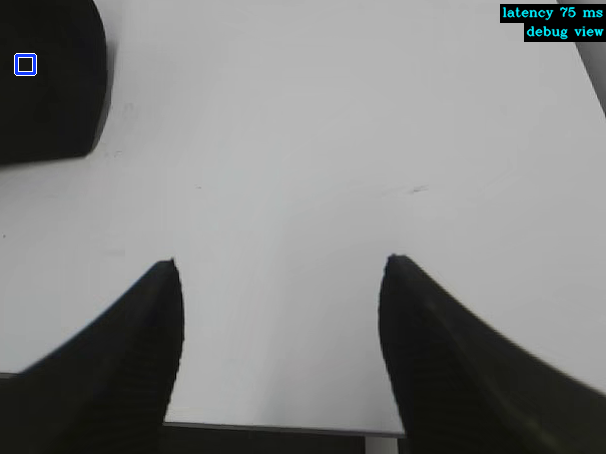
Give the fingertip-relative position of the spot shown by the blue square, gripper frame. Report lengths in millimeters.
left 178 mm; up 13 mm; forward 264 mm
